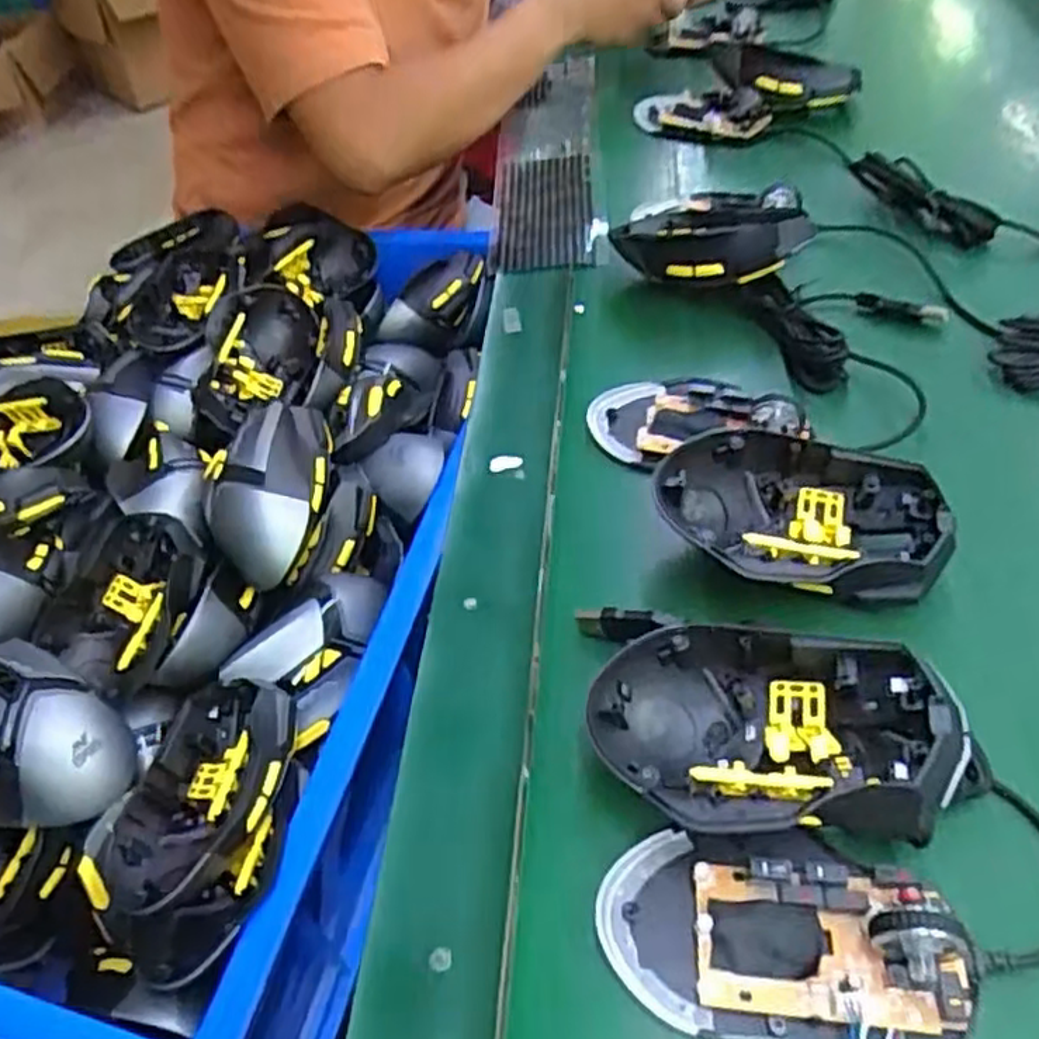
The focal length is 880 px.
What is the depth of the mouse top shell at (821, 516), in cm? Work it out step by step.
Edges: (652, 484), (955, 547)
Real size ~ 13.5 cm
Size in pixels = sqrt((955 - 652)**2 + (547 - 484)**2) = 309 px
Distance from the camera = focal length * real size / size in pixels = 880 * 13.5 / 309 = 38.4 cm
